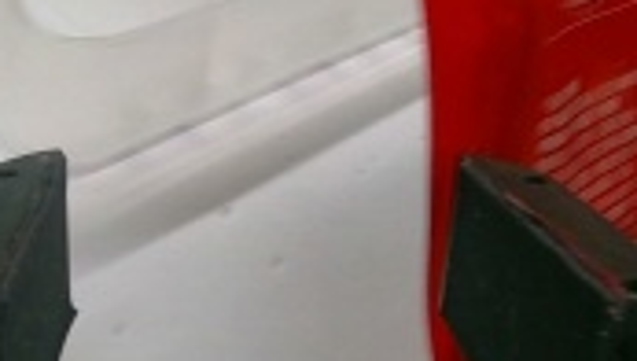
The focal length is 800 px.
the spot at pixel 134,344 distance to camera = 19.3 cm
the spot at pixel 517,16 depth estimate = 10.8 cm
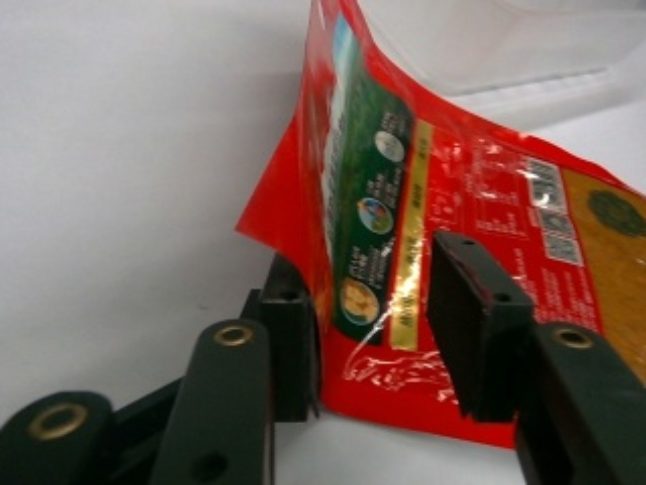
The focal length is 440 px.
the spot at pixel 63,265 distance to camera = 11.7 cm
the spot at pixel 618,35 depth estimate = 26.6 cm
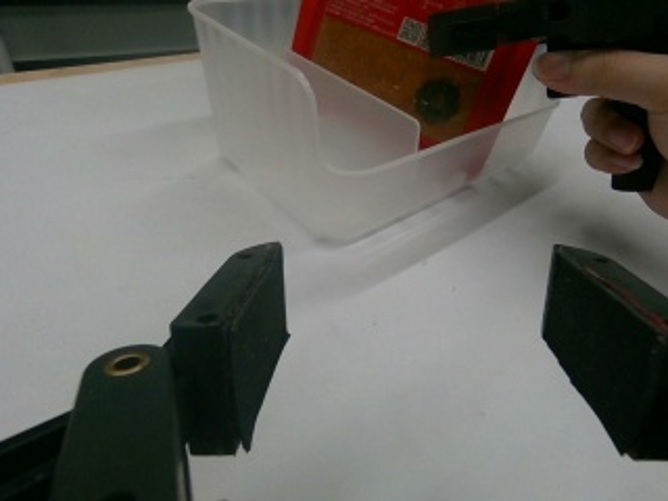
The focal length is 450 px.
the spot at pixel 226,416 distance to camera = 7.3 cm
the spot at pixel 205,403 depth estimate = 7.2 cm
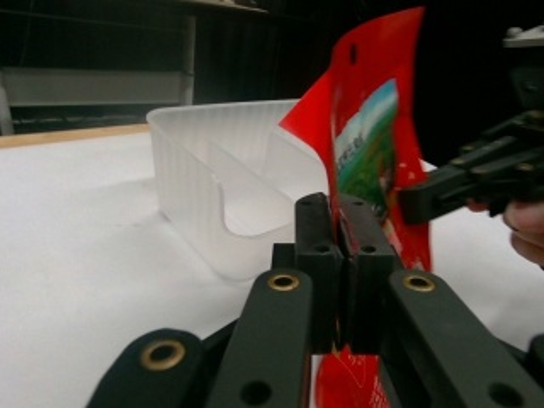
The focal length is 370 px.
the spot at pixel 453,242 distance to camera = 39.9 cm
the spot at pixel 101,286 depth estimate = 27.0 cm
